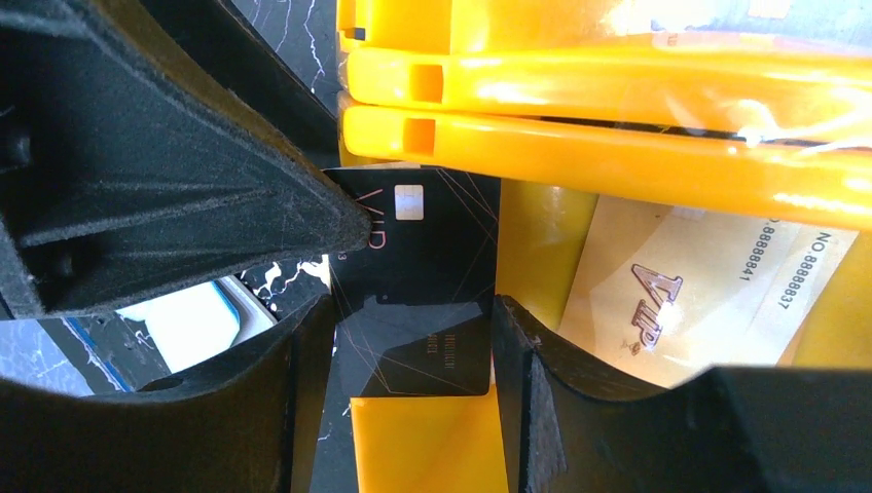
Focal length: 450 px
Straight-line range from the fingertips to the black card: 0.6 inches.
